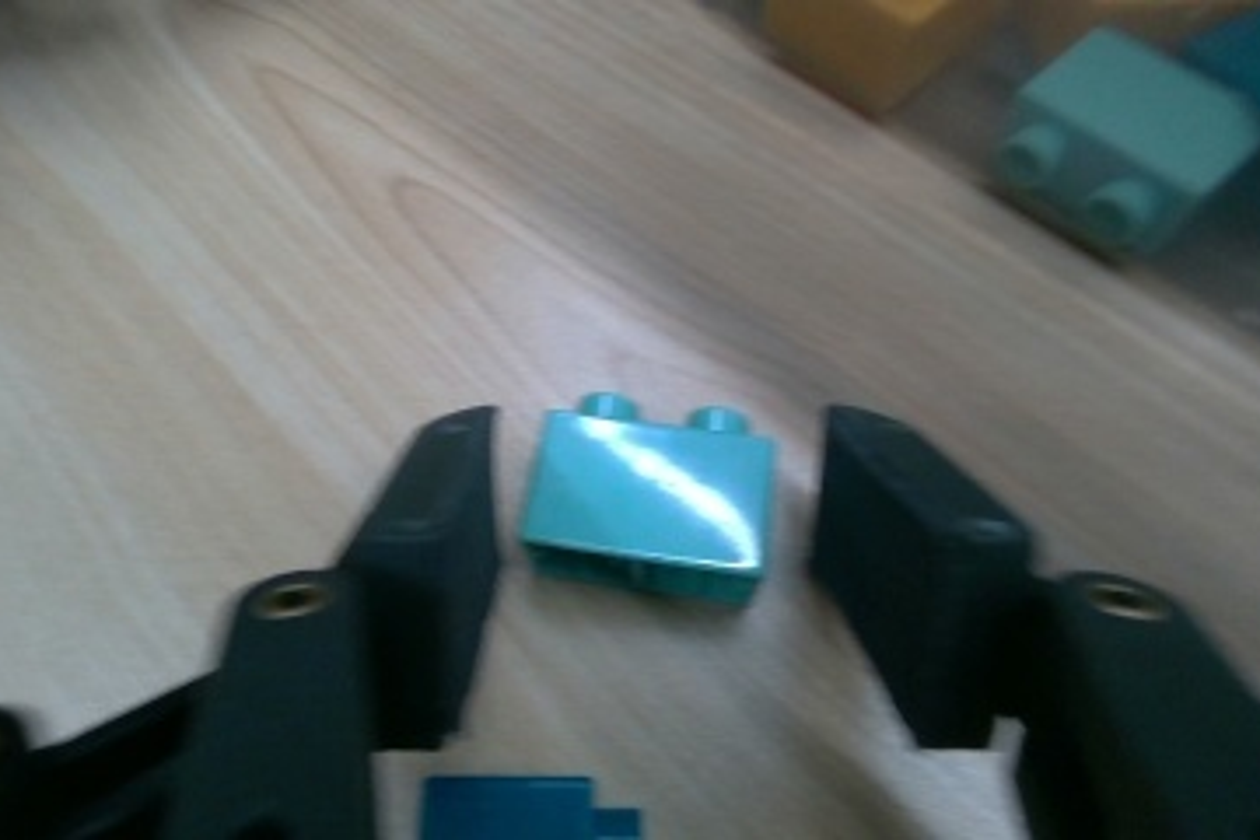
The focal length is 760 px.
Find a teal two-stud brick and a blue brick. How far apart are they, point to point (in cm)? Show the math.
Teal two-stud brick: pixel (649, 509), depth ≈ 9.7 cm
Blue brick: pixel (523, 806), depth ≈ 7.3 cm
Difference across the image ≈ 2.9 cm
Depth difference = 9.7 - 7.3 = 2.4 cm
Distance = √(difference across the image² + depth difference²) = √(2.9² + 2.4²) = 3.8 cm
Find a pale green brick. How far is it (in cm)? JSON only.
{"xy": [1125, 141], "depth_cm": 11.5}
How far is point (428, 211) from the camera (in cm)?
14.3
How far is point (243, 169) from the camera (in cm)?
15.2
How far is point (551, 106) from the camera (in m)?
0.15
